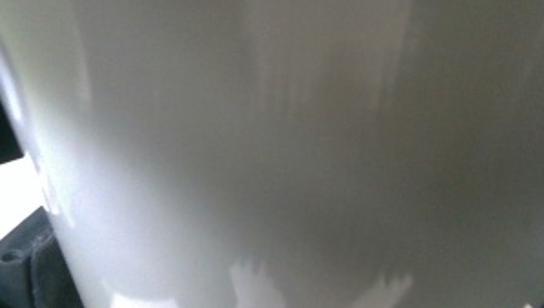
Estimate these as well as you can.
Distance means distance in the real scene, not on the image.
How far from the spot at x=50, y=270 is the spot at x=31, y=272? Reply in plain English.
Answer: Just about 4 millimeters.
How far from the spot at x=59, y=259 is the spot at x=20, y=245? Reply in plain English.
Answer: Just about 7 millimeters.
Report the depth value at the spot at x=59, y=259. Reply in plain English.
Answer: The depth is 66 millimeters.
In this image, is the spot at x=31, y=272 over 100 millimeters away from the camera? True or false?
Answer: false
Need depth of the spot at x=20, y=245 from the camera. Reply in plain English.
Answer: That's 62 millimeters.
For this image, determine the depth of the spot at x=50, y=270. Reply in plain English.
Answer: Maybe 64 millimeters.
